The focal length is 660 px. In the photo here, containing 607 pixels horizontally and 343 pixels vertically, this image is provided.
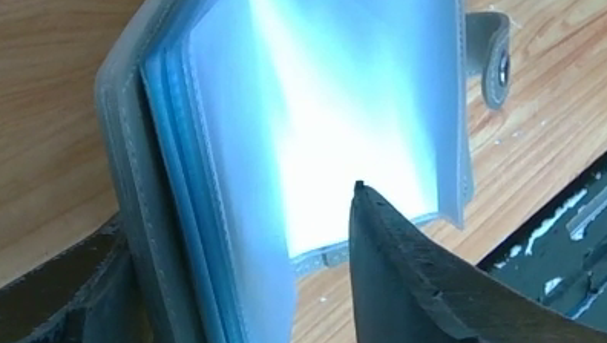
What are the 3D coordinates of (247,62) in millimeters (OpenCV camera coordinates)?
(-13, -26, 154)

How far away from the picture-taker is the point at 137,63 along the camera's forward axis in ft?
0.33

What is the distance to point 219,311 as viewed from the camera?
119 millimetres

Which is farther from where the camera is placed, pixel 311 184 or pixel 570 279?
pixel 570 279

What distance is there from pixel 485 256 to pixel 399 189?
0.09m

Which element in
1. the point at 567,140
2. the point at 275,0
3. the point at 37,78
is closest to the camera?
the point at 37,78

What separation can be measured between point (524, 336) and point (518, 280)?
237mm

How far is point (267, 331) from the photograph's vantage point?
0.471ft

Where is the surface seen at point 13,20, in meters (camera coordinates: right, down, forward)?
(-0.063, -0.033, 0.138)

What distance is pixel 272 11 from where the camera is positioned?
16.8 cm

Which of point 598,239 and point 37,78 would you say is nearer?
point 37,78

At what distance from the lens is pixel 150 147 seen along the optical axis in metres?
0.10

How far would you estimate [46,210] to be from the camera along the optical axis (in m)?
0.16

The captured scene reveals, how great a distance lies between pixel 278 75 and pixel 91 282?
0.10 metres

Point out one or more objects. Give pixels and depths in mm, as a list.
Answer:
- sleeves (344, 54): 176 mm

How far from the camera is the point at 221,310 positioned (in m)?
0.12

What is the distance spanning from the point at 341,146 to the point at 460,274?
9.9 cm

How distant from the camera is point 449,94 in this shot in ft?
0.62
